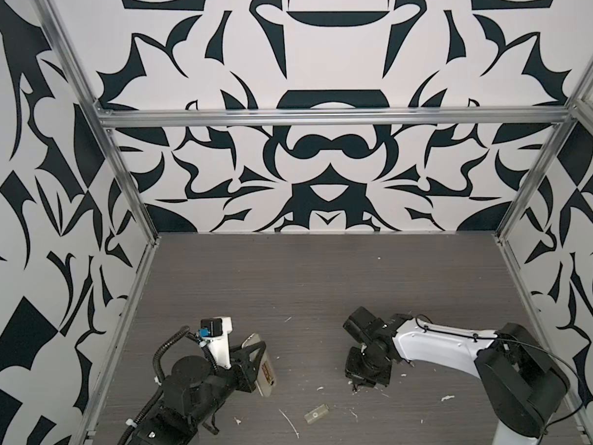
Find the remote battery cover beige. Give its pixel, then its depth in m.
(322, 410), 0.866 m
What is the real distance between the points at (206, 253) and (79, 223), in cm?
41.4
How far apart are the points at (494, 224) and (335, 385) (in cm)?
79.7
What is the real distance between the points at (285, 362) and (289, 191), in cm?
51.7
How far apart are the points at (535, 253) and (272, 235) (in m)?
0.819
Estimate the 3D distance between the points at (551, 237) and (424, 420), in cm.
62.9
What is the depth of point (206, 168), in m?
1.082
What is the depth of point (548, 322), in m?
1.058
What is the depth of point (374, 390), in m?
0.902
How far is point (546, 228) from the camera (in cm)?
106.2
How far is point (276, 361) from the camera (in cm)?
95.1
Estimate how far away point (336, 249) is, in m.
1.228
